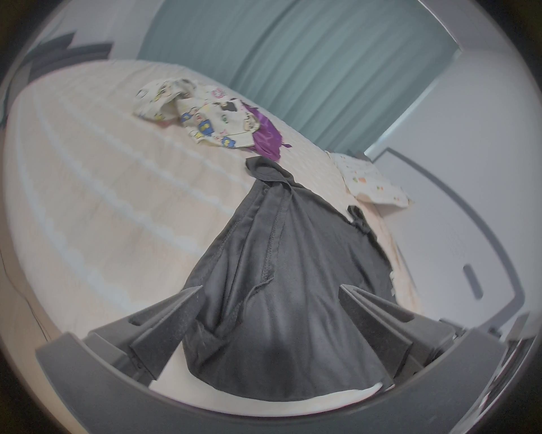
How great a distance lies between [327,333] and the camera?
152 millimetres

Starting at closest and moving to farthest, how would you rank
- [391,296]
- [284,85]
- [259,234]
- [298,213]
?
1. [259,234]
2. [298,213]
3. [391,296]
4. [284,85]

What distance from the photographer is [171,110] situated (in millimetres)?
225

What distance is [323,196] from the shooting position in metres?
0.451

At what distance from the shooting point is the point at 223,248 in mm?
154

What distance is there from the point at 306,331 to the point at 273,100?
5.626 ft

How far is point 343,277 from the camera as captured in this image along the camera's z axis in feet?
0.789

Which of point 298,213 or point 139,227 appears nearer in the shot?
point 139,227

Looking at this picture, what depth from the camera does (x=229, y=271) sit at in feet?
0.473

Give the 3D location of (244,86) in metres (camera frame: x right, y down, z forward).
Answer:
(-0.266, -1.333, 1.176)

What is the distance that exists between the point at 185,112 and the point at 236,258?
313 mm

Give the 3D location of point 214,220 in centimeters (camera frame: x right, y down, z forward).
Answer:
(-7.3, 0.4, 18.2)

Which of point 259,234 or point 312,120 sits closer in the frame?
point 259,234

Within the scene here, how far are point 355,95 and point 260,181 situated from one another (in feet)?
5.269

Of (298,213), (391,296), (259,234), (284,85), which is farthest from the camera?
(284,85)

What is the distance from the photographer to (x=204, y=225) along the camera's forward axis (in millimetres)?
170

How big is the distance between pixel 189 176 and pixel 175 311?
194 millimetres

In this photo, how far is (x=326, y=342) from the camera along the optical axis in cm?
14.2

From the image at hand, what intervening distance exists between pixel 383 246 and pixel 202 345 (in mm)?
718

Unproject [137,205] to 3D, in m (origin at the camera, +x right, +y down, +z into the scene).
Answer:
(-0.151, -0.013, 0.131)

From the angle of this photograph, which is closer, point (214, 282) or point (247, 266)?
point (214, 282)

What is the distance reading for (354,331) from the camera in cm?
17.2

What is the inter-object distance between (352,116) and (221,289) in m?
1.774
